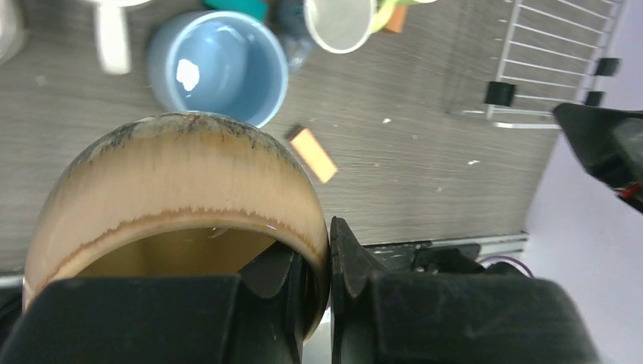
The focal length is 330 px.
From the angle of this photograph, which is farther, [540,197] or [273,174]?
[540,197]

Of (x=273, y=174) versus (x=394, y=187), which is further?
(x=394, y=187)

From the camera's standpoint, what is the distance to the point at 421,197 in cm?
54.4

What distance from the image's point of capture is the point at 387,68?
1.384ft

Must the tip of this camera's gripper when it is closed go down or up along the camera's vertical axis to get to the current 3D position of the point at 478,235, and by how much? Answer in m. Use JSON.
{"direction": "down", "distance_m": 0.090}

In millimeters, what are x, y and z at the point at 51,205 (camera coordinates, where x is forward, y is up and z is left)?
(90, -6, 75)

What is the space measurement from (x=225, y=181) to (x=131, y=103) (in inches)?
10.11

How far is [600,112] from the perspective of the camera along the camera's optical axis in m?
0.290

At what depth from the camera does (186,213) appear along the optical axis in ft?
0.268

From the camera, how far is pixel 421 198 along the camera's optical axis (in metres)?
0.545

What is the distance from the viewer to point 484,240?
70.3 cm

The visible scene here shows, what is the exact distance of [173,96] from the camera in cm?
23.1

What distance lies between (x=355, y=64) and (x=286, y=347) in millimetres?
373

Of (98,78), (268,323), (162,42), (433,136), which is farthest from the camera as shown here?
(433,136)

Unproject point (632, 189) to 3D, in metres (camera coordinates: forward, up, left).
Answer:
(0.272, -0.005, -0.260)

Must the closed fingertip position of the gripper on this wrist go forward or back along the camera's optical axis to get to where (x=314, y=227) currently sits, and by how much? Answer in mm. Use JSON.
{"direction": "back", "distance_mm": 43}

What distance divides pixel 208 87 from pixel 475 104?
0.425 m

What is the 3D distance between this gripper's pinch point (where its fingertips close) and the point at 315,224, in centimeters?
4.2

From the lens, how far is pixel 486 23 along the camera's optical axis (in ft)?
1.596

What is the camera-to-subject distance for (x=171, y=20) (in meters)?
0.282

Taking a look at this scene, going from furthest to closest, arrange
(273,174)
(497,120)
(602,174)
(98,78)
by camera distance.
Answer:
(497,120) > (602,174) > (98,78) > (273,174)

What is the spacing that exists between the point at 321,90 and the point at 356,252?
1.026ft

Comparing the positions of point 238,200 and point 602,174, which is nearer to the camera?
point 238,200

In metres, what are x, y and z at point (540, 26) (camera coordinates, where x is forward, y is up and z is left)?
(0.553, 0.270, -0.374)

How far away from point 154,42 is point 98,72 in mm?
53

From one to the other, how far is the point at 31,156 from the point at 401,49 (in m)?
0.407

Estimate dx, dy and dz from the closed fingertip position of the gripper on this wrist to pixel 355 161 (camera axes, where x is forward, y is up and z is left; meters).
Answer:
(0.297, 0.048, -0.048)
